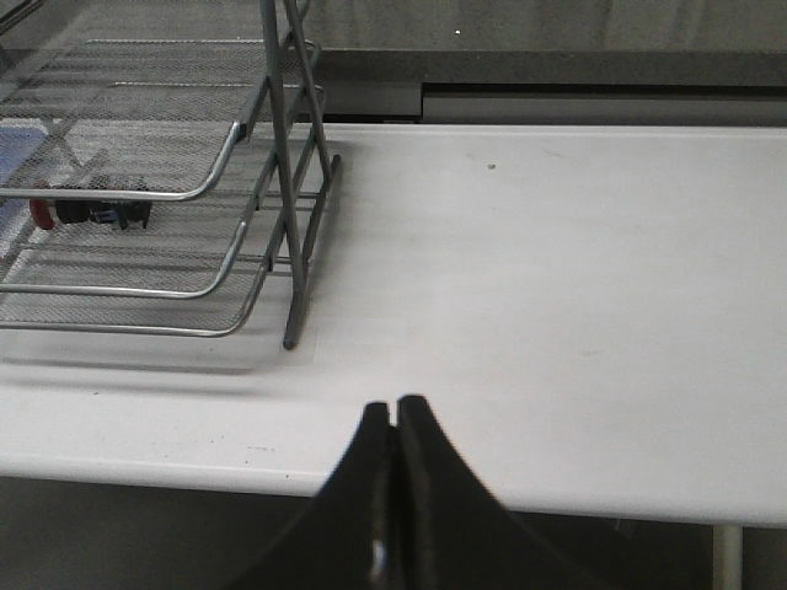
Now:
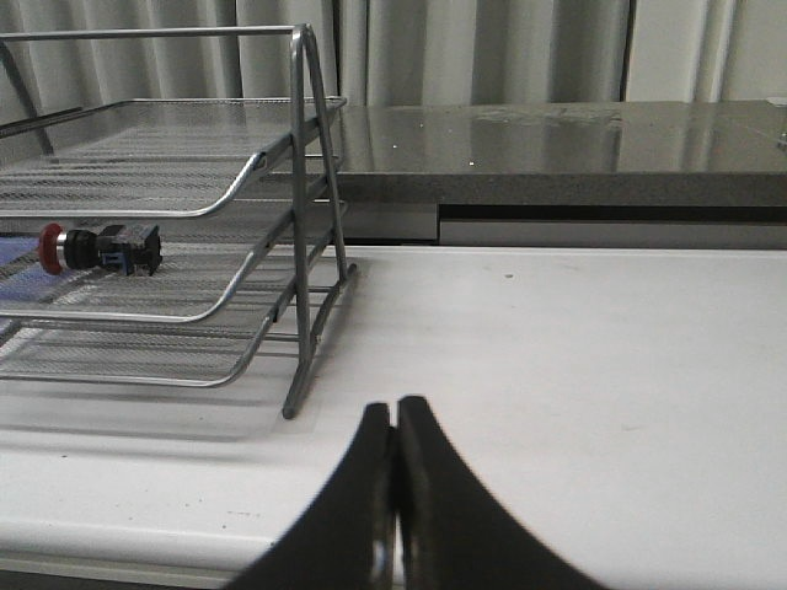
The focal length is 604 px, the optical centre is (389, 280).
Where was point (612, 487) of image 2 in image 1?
[568, 415]
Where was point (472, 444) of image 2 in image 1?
[452, 373]
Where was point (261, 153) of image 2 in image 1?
[241, 123]
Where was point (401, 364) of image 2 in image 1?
[388, 283]
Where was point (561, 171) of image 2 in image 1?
[551, 46]
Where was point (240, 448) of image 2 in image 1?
[250, 381]
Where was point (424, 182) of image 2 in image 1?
[407, 60]
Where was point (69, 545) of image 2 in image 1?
[119, 479]
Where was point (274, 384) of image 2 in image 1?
[272, 308]
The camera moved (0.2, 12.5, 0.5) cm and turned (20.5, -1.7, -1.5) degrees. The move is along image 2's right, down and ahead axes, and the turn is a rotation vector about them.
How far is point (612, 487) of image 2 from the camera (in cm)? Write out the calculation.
Match in image 1: (568, 415)
Lens distortion: small
With the camera's turn undone = (568, 415) rotated by (-20.5, 1.7, 1.5) degrees = (612, 683)
Shift in y = 683 − 487 = 196 px
Pixels from centre = 683 − 280 = 403 px
Depth = (focal length × move down − pixels from centre × move ahead) / shift = (604 × 12.5 − 403 × 0.5) / 196 = (7550 − 201.5) / 196 = 7348.5 / 196 = 37.5 cm
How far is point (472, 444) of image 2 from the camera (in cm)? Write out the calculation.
Match in image 1: (452, 373)
Lens distortion: small
With the camera's turn undone = (452, 373) rotated by (-20.5, 1.7, 1.5) degrees = (474, 621)
Shift in y = 621 − 444 = 177 px
Pixels from centre = 621 − 280 = 341 px
Depth = (focal length × move down − pixels from centre × move ahead) / shift = (604 × 12.5 − 341 × 0.5) / 177 = (7550 − 170.5) / 177 = 7379.5 / 177 = 41.7 cm
